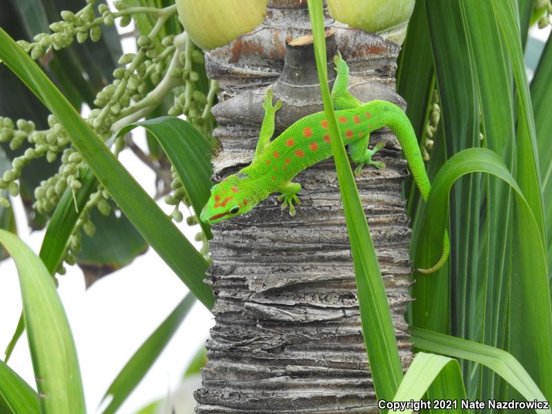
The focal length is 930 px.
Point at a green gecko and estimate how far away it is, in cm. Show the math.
Pixel: (316, 150)
Edge pixels: (212, 188), (411, 125)
Apparent span = √((411 − 212)² + (188 − 125)²) = 209 px
Physical span ≈ 14.3 cm
Distance from the camera = focal length × physical span ÷ apparent span = 930 × 14.3 ÷ 209 = 63.6 cm
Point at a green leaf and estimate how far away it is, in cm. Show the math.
Pixel: (183, 156)
Edge pixels: (161, 116), (211, 238)
Apparent span = √((211 − 161)² + (238 − 116)²) = 132 px
Physical span ≈ 9.8 cm
Distance from the camera = focal length × physical span ÷ apparent span = 930 × 9.8 ÷ 132 = 69.0 cm
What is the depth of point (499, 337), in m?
0.704
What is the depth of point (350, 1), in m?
0.602
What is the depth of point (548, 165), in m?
0.723
